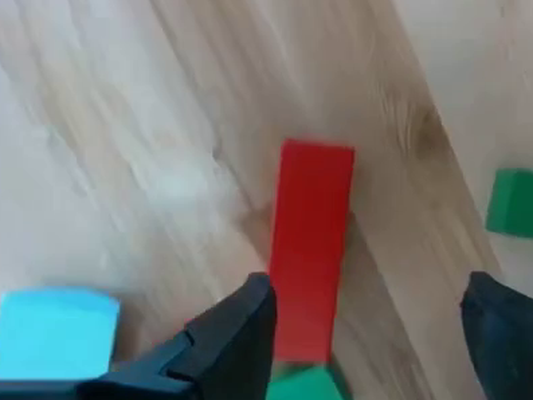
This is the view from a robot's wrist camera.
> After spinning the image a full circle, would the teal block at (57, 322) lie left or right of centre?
left
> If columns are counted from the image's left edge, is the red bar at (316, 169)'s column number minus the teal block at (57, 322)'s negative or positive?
positive
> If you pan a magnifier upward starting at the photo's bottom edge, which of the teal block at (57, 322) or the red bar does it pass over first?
the teal block
